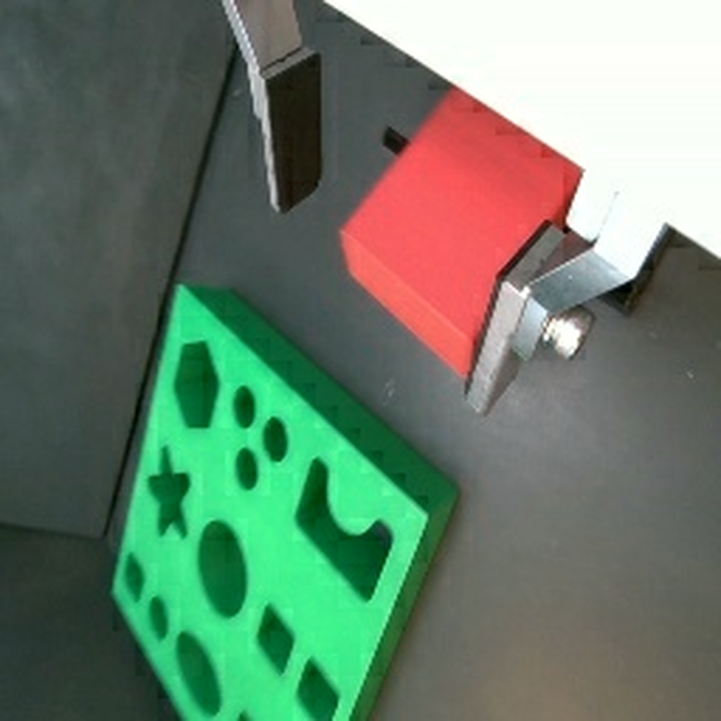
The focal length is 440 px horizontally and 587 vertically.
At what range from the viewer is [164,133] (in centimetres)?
36.9

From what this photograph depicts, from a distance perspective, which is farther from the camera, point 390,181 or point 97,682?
point 97,682

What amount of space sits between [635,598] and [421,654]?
0.13m

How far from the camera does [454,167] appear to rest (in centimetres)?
17.8

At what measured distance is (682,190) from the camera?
6.1 cm

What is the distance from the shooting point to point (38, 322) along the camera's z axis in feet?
1.32

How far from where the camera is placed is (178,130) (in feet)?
1.22

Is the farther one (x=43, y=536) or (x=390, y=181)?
(x=43, y=536)

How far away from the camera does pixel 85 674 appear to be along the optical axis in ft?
1.33

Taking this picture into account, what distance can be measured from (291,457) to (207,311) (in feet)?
0.35

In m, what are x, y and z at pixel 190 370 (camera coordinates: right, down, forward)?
(-0.128, 0.004, 0.349)

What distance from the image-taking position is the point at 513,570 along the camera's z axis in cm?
25.4

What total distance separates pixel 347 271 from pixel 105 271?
237 mm

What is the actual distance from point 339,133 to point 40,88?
24.0 centimetres

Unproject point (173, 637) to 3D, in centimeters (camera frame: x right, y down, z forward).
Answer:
(-14.3, 16.4, 34.9)

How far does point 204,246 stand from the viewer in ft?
1.29

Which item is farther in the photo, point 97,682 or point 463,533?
point 97,682

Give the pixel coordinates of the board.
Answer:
(268, 522)
